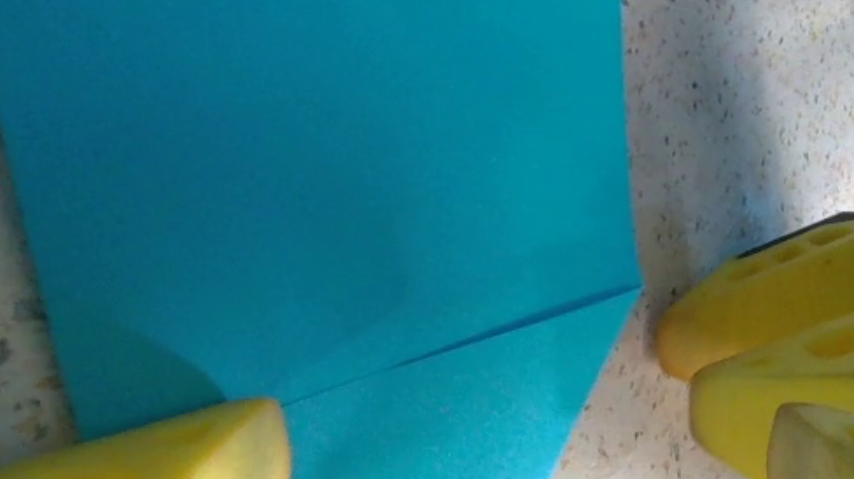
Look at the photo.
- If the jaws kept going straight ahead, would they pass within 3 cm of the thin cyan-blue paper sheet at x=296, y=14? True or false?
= false
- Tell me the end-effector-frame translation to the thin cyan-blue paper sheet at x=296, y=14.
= 3.5 cm left, 5.0 cm up, 3.5 cm forward
